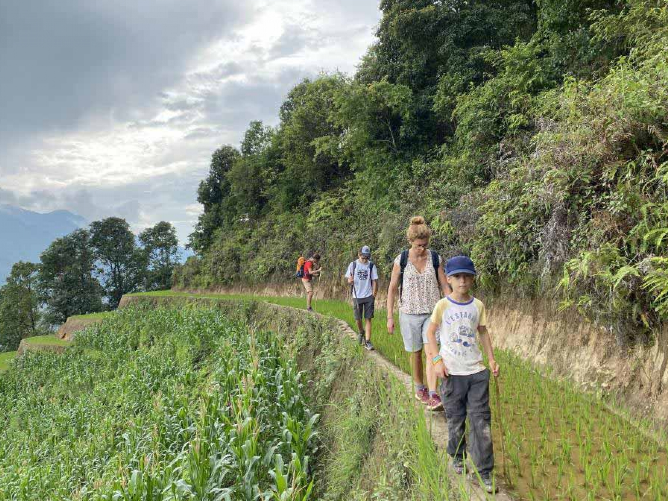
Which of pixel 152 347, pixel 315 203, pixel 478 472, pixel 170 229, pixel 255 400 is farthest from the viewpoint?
pixel 170 229

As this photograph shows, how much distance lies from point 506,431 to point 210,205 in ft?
127

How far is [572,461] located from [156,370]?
12.2 m

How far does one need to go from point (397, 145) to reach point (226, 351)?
11.2 m

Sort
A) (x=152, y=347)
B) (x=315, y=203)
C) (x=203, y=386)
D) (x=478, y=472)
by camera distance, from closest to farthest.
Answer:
1. (x=478, y=472)
2. (x=203, y=386)
3. (x=152, y=347)
4. (x=315, y=203)

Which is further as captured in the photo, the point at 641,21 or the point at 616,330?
the point at 641,21

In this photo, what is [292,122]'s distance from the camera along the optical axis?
87.3 feet

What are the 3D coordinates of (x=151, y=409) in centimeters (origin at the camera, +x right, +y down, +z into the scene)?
(-447, 390, 972)

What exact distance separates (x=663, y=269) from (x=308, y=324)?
783 cm

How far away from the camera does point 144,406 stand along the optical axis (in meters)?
10.6

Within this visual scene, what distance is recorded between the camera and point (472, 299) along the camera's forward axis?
3293 mm

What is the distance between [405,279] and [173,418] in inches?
248

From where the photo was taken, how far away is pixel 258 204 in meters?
31.2

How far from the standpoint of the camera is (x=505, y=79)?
1054 cm

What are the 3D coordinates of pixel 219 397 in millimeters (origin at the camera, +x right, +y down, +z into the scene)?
(-2330, 2985, 8066)

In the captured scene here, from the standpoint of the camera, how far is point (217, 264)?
104 feet

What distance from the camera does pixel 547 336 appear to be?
6.01m

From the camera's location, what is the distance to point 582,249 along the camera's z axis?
4.97 m

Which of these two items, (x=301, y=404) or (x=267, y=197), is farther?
(x=267, y=197)

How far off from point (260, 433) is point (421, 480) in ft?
13.9

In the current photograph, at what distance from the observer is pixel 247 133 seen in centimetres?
3526

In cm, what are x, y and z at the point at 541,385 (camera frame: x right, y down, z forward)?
(251, 163, 471)

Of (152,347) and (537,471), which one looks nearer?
(537,471)
